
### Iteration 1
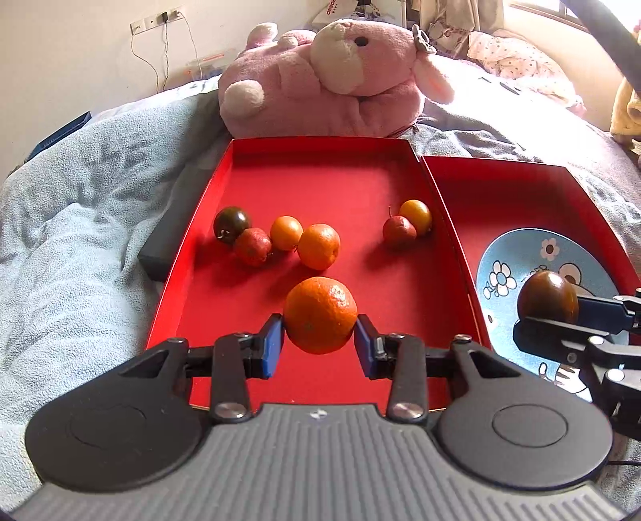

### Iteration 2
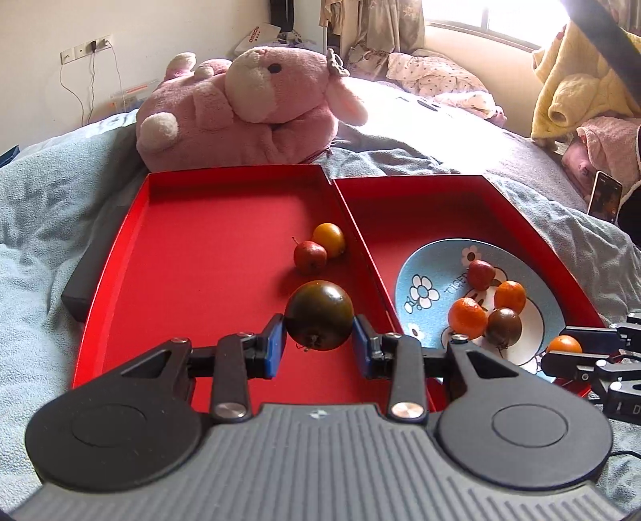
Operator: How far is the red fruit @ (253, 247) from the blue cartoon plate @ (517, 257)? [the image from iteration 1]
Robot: approx. 277 millimeters
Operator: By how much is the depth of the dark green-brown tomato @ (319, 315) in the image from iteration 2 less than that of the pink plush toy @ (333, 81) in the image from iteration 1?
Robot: 265 millimeters
